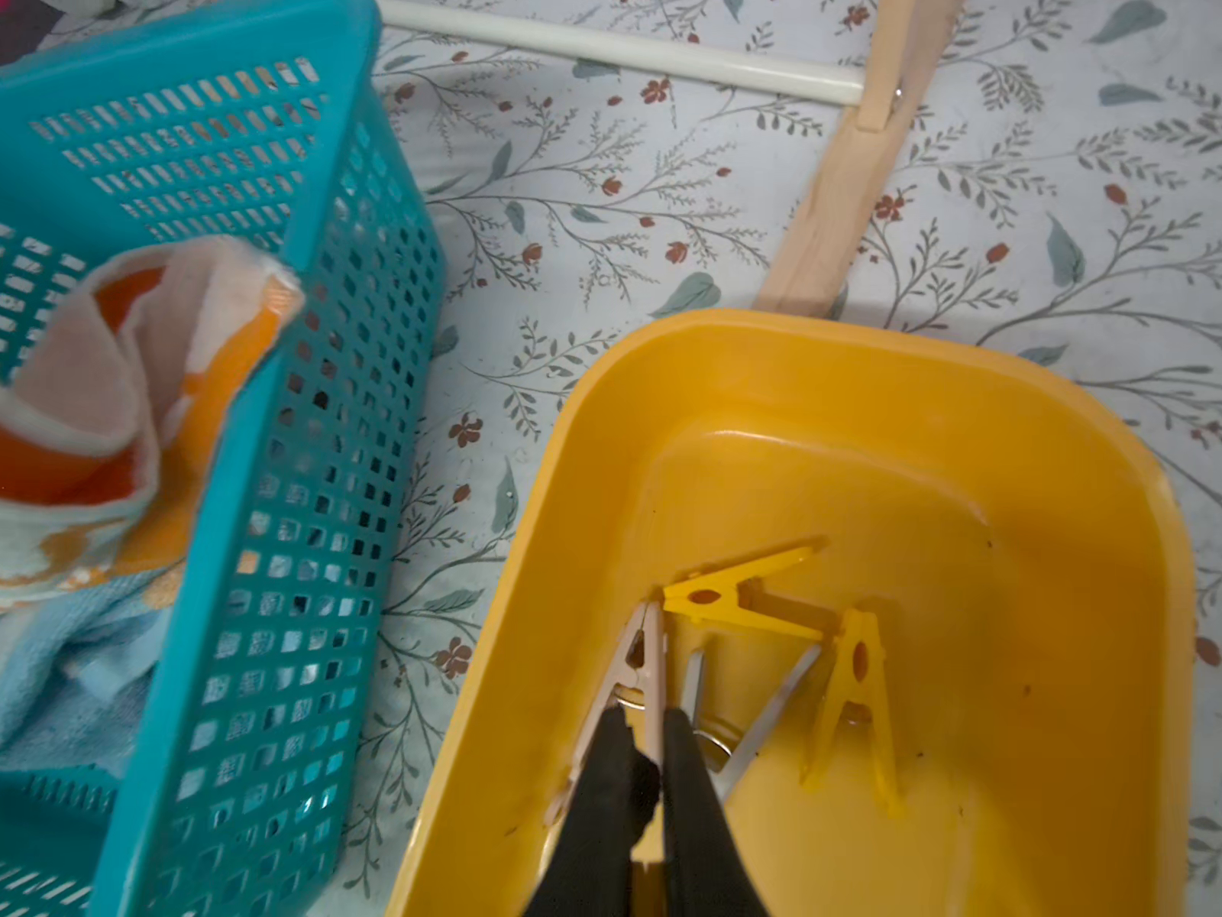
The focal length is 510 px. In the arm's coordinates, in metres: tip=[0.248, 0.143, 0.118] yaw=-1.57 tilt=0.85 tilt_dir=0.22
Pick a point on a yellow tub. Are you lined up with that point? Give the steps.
Yellow tub: pixel (750, 434)
Going straight down, the gripper lands at: (713, 700)
Gap right in the image ≈ 0.019 m
Gap up in the image ≈ 0.094 m
Image right, in the arm's axes = (cos(yaw), sin(yaw)) = (cos(-1.57), sin(-1.57)) = (0.001, -1.000)
Image up, in the arm's axes = (-sin(yaw), cos(yaw)) = (1.000, 0.001)
Move = gap right × image right + gap up × image up = 0.019 × (0.001, -1.000) + 0.094 × (1.000, 0.001) = (0.094, -0.019) m
Target = tip + move = (0.248, 0.143) + (0.094, -0.019) = (0.342, 0.124) m
Distance to move = √(0.094² + (-0.019)²) = 0.096 m
Lined up (within 0.02 m)? 0.096 ≥ 0.02, so no
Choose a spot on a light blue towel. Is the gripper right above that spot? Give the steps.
Light blue towel: pixel (63, 657)
Going straight down, the gripper lands at: (713, 700)
Gap right in the image ≈ -0.216 m
Gap up in the image ≈ 0.011 m
Image right, in the arm's axes = (cos(yaw), sin(yaw)) = (cos(-1.57), sin(-1.57)) = (0.001, -1.000)
Image up, in the arm's axes = (-sin(yaw), cos(yaw)) = (1.000, 0.001)
Move = gap right × image right + gap up × image up = -0.216 × (0.001, -1.000) + 0.011 × (1.000, 0.001) = (0.011, 0.216) m
Target = tip + move = (0.248, 0.143) + (0.011, 0.216) = (0.259, 0.359) m
Distance to move = √(0.011² + 0.216²) = 0.216 m
Lined up (within 0.02 m)? 0.216 ≥ 0.02, so no
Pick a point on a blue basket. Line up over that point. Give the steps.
Blue basket: pixel (205, 122)
Going straight down, the gripper lands at: (713, 700)
Gap right in the image ≈ -0.221 m
Gap up in the image ≈ 0.230 m
Image right, in the arm's axes = (cos(yaw), sin(yaw)) = (cos(-1.57), sin(-1.57)) = (0.001, -1.000)
Image up, in the arm's axes = (-sin(yaw), cos(yaw)) = (1.000, 0.001)
Move = gap right × image right + gap up × image up = -0.221 × (0.001, -1.000) + 0.230 × (1.000, 0.001) = (0.230, 0.221) m
Target = tip + move = (0.248, 0.143) + (0.230, 0.221) = (0.478, 0.364) m
Distance to move = √(0.230² + 0.221²) = 0.319 m
Already lined up (within 0.02 m)? 0.319 ≥ 0.02, so no
